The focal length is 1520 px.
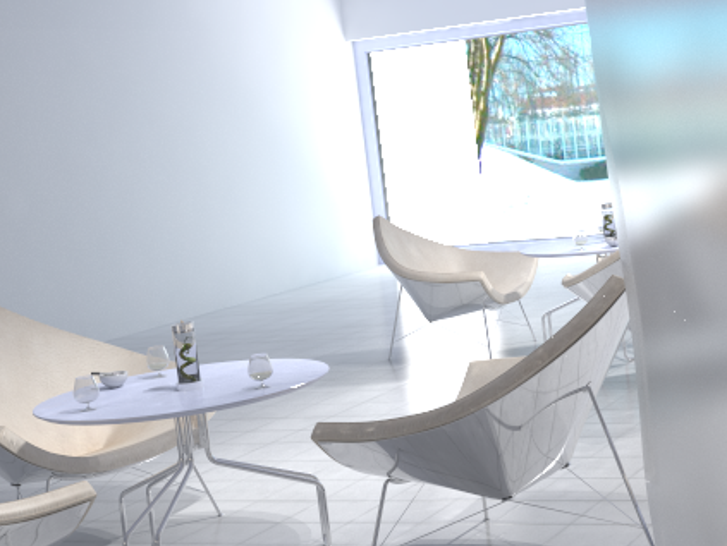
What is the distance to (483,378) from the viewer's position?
4580 mm

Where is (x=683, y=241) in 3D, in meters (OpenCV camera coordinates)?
(0.50, -0.05, 2.33)

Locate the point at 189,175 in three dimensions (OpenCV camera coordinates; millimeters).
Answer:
(-1259, -718, 11392)

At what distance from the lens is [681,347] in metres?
2.36

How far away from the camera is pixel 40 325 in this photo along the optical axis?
212 inches

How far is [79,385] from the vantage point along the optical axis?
424 cm

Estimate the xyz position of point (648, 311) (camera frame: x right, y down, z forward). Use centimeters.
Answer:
(45, 6, 237)

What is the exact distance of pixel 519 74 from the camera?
47.7 feet

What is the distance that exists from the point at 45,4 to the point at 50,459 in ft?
19.9

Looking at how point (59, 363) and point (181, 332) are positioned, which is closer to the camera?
point (181, 332)

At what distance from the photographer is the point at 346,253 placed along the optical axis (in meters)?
13.2

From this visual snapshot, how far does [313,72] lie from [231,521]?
27.1 feet

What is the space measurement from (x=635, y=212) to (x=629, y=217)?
1cm

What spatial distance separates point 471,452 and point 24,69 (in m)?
6.83

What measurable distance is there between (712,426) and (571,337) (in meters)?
1.45

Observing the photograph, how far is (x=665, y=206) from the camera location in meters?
2.33

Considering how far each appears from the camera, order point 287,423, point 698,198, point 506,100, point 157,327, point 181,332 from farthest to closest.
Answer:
point 506,100
point 157,327
point 287,423
point 181,332
point 698,198

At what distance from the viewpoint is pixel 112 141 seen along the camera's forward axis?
10.7 m

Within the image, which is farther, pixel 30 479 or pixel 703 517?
pixel 30 479

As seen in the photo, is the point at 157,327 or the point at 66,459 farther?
the point at 157,327

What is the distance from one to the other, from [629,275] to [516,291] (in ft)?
17.7

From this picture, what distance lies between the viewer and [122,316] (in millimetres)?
10679

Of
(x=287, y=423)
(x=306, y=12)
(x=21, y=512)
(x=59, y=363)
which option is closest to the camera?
(x=21, y=512)
